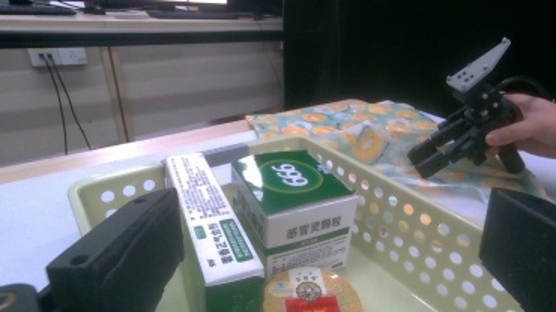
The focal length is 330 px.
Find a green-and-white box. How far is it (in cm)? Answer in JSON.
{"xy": [296, 203], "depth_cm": 23.6}
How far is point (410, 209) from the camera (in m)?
0.25
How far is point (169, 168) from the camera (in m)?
0.23
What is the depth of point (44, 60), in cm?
118.4
